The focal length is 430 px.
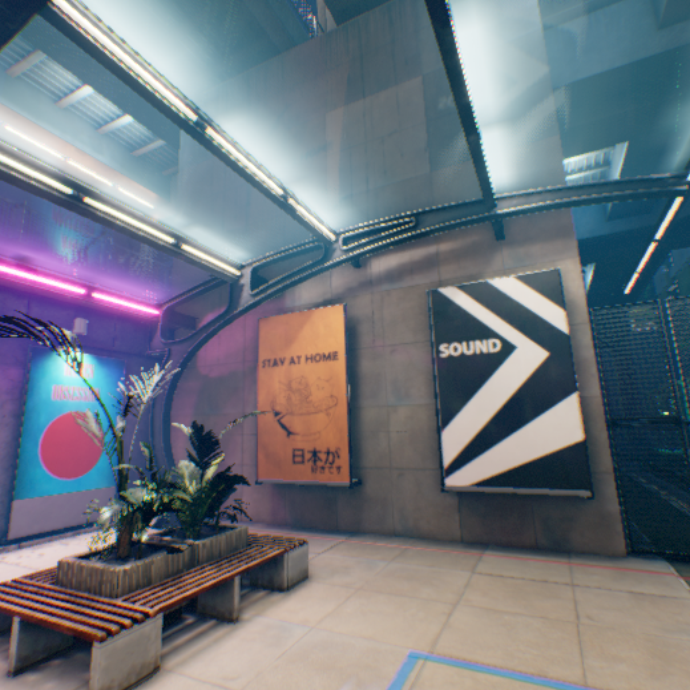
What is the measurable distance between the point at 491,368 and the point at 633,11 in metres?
12.9

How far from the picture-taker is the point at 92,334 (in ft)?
37.6

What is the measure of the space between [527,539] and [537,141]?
8.94 m

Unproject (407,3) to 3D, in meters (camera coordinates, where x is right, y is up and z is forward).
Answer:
(1.82, 10.09, 12.46)

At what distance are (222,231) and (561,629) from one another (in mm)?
13211

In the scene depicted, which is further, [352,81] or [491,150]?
[352,81]

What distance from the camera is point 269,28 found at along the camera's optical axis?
46.0 ft

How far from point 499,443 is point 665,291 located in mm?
42476

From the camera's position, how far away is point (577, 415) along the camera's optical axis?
827 centimetres

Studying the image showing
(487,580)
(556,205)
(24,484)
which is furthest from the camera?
(24,484)

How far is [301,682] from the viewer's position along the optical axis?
4.28 meters

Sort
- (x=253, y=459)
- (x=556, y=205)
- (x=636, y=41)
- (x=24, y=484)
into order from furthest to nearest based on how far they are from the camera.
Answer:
1. (x=636, y=41)
2. (x=253, y=459)
3. (x=24, y=484)
4. (x=556, y=205)

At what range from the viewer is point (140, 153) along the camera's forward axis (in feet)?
62.3

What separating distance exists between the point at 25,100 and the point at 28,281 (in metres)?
10.5

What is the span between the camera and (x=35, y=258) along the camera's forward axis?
33.7ft

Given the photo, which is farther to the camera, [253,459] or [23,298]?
[253,459]

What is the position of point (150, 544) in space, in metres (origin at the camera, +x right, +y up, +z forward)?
(-2.85, -2.91, 6.13)

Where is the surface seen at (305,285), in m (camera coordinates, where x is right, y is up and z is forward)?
(-1.19, 1.76, 12.35)

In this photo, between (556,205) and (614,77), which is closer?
(556,205)

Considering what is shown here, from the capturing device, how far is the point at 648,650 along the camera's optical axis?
194 inches

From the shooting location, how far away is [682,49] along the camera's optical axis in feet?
41.9

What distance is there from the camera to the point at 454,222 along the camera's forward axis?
911 cm

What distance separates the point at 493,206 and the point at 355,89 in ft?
22.8
